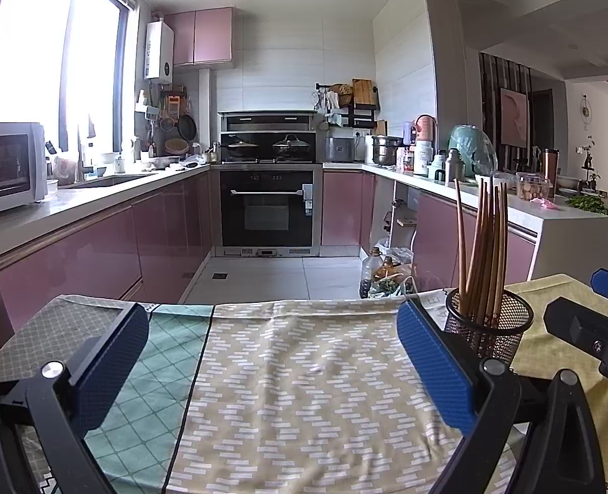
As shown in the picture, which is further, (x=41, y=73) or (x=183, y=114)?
(x=183, y=114)

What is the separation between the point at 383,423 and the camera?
0.238m

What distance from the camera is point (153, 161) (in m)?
1.907

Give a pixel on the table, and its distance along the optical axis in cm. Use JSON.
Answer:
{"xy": [295, 393], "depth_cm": 27.7}

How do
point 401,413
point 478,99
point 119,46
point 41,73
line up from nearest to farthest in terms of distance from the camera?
point 401,413, point 41,73, point 119,46, point 478,99

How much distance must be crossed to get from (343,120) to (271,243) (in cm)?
134.9

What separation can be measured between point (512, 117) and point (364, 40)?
202.1 centimetres

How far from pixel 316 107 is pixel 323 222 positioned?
1130mm

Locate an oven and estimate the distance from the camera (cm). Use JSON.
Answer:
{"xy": [267, 207], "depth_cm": 249.2}

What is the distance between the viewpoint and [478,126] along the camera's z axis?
9.702 feet

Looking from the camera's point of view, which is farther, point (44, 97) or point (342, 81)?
point (342, 81)

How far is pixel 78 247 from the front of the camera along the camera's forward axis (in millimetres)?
701

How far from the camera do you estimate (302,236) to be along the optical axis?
8.536 ft

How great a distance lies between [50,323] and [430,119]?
78.91 inches

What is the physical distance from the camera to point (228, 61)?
2.366 m

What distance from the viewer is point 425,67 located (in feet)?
5.653

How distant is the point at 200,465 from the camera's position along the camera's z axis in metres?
0.186

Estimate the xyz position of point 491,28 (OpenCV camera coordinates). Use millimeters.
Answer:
(2065, -2169, 2180)

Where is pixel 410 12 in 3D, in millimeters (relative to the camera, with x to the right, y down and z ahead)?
(847, -1684, 1703)
